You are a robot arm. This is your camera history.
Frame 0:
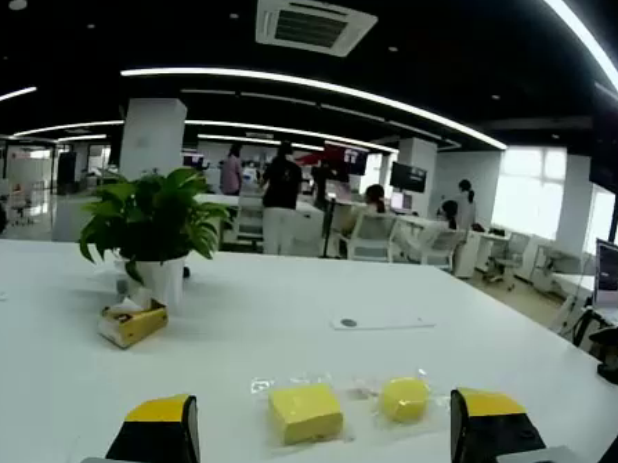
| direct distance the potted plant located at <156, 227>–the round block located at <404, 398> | 2 ft. |
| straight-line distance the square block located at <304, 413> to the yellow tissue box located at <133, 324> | 1 ft. |
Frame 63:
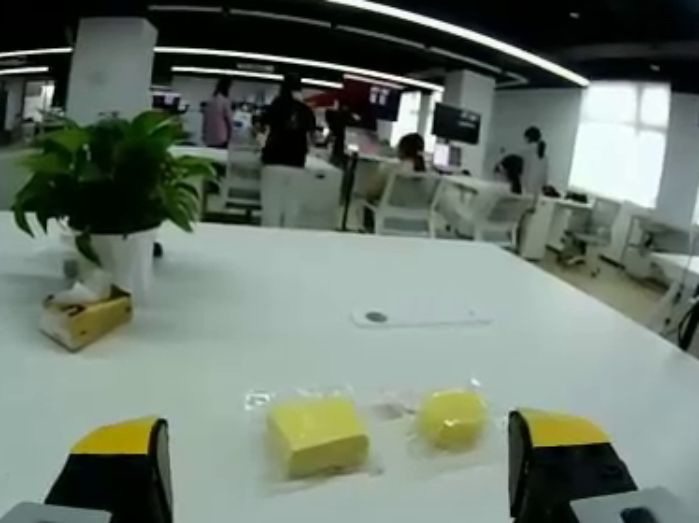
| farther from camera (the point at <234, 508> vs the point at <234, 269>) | The point at <234, 269>. |
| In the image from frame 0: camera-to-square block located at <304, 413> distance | 1 ft. |
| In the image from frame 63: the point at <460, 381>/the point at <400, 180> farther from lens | The point at <400, 180>. |
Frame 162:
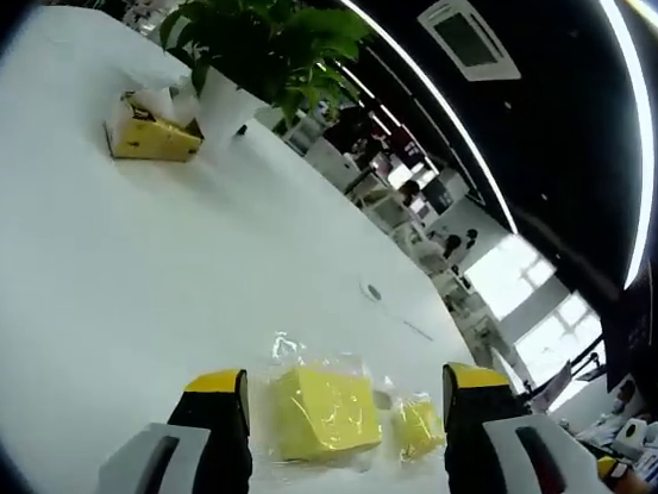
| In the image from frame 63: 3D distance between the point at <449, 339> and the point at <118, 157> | 2 ft. |
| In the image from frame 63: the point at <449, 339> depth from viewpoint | 2 ft. |
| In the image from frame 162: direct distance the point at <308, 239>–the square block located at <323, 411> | 1 ft. |
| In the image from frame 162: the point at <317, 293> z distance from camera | 1 ft. |
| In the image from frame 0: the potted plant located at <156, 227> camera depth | 2 ft. |
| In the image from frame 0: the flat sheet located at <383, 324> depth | 2 ft. |
